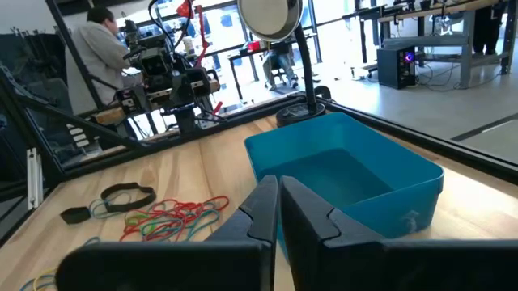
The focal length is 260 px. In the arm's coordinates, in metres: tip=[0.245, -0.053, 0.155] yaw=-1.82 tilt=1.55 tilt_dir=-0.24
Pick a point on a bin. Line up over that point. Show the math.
Bin: at (348, 182)
Going straight down, the gripper lands: below the picture
Offset right in the picture ≈ 0.082 m
Offset up in the picture ≈ 0.250 m
Picture right, in the arm's axes = (cos(yaw), sin(yaw)) = (cos(-1.82), sin(-1.82)) = (-0.247, -0.969)
Picture up, in the arm's axes = (-sin(yaw), cos(yaw)) = (0.969, -0.247)
Move = offset right * picture right + offset up * picture up = 0.082 * (-0.247, -0.969) + 0.250 * (0.969, -0.247) = (0.222, -0.141) m
Target = tip + move = (0.245, -0.053) + (0.222, -0.141) = (0.467, -0.194) m
Length of the move = sqrt(0.222^2 + (-0.141)^2) = 0.263 m
Lined up to begin with (within 0.02 m)? 0.263 >= 0.02, so no
